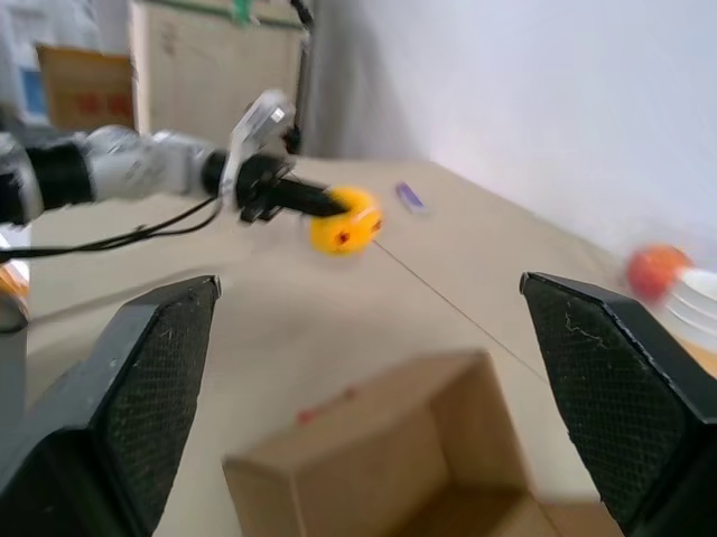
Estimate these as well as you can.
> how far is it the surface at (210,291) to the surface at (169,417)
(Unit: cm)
approximately 3.4 centimeters
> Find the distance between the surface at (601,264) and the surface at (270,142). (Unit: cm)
approximately 58.2 centimeters
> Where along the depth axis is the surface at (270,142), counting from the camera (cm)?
approximately 41.4 centimeters
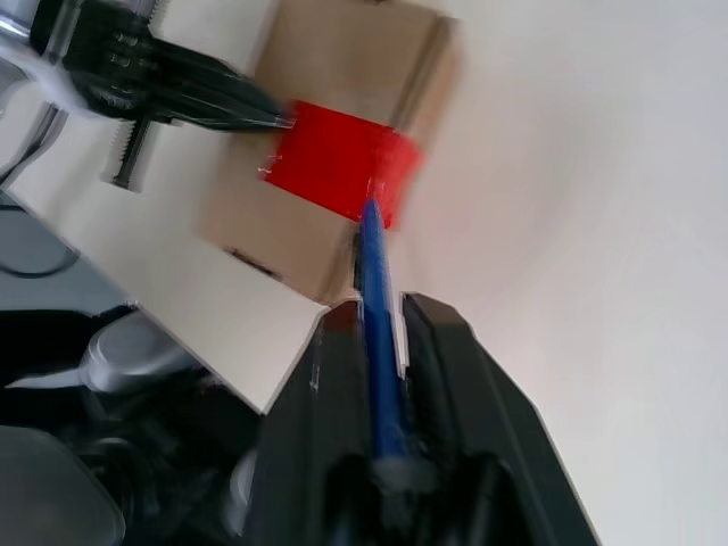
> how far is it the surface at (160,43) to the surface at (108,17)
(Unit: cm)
approximately 2.2 centimeters
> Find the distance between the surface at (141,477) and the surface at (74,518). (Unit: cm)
approximately 8.4 centimeters
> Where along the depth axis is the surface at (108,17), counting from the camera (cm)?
approximately 19.1 centimeters
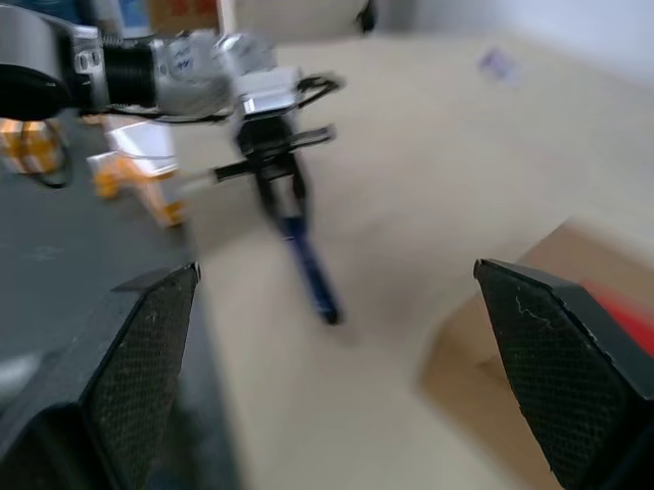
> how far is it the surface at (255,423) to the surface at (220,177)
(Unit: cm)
approximately 20.2 centimeters
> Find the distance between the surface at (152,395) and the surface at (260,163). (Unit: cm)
approximately 26.0 centimeters
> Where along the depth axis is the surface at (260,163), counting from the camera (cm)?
approximately 31.7 centimeters
